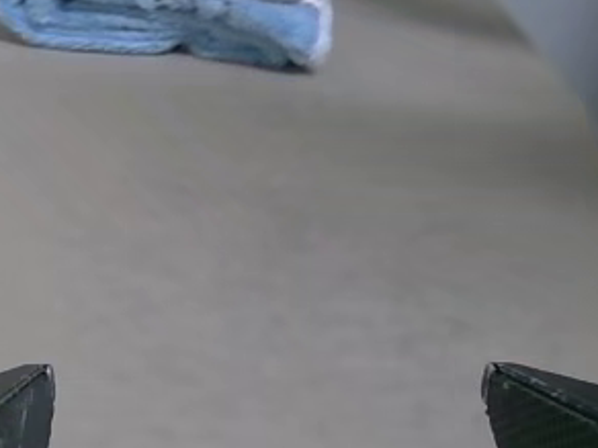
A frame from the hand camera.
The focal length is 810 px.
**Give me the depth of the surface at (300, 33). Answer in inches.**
15.6 inches.

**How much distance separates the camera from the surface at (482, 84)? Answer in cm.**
42.8 centimeters from the camera.

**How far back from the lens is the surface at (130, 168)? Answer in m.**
The surface at (130, 168) sits about 0.286 meters away.

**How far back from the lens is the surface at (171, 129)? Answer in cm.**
Its depth is about 32.6 centimeters.

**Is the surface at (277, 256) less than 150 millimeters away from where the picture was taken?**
No.

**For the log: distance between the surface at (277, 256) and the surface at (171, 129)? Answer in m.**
About 0.102 meters apart.

